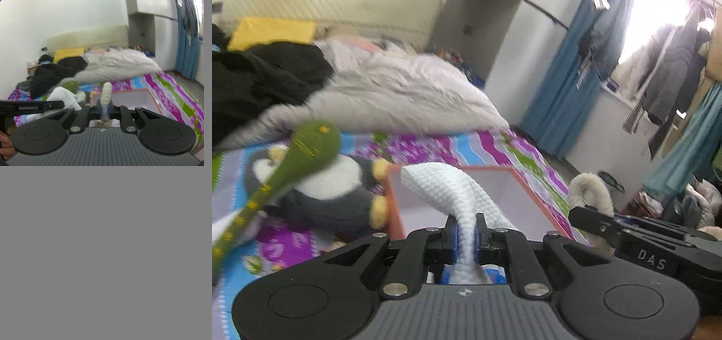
Where along the depth axis is the box at column 154, row 100, counting from the camera? Tell me briefly.
=> Looks like 15.2 inches.
Length of the straight line joining the surface at column 123, row 119 and the box at column 154, row 100? Tell me briefly.
=> Roughly 15.4 inches.
For this image, is the surface at column 123, row 119 less than 3.7 inches away from the camera? Return a boolean.
=> True
distance from camera to the surface at column 57, row 17? Tell me briefly.
=> About 62.9 inches from the camera.
What depth does the camera see the surface at column 56, row 93 at? Tell me briefly.
=> Maybe 7.8 inches.
